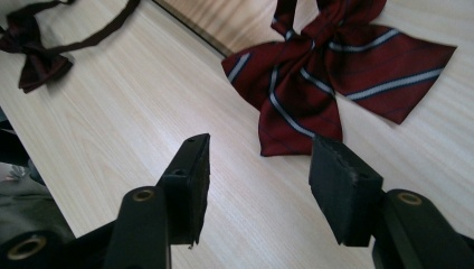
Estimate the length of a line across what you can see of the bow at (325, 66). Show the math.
Actual size: about 12.7 cm
Endpoints: (241, 95), (411, 37)
Size in pixels = sqrt((411 - 241)^2 + (95 - 37)^2) = 180 px
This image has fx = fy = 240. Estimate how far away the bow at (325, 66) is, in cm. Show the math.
Distance from the camera = focal length * actual size / size in pixels = 240 * 12.7 / 180 = 16.9 cm
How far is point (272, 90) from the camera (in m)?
0.175
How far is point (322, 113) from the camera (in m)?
0.182
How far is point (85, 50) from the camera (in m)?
0.280
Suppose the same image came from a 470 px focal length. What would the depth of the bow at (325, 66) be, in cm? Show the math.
Distance from the camera = focal length * actual size / size in pixels = 470 * 12.7 / 180 = 33.2 cm
